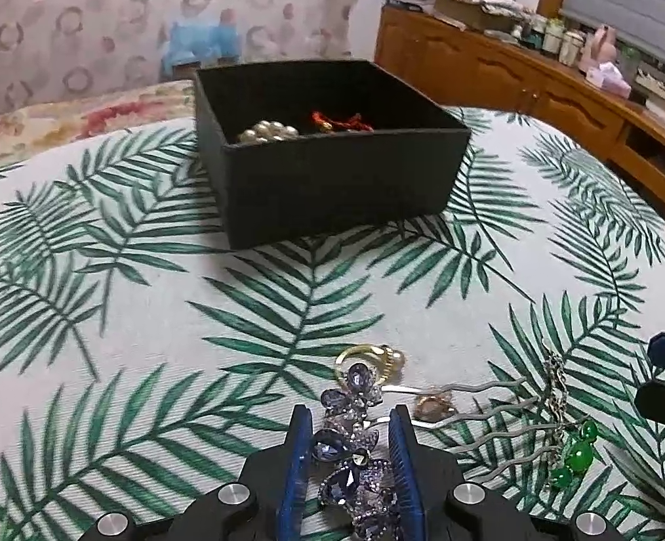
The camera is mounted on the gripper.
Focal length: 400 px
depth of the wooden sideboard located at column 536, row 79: 1234mm
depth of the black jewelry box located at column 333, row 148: 171mm
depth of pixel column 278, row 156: 164mm
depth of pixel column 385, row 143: 180mm
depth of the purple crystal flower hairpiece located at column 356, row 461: 113mm
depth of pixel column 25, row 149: 825mm
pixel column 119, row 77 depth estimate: 1631mm
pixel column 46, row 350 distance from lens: 140mm
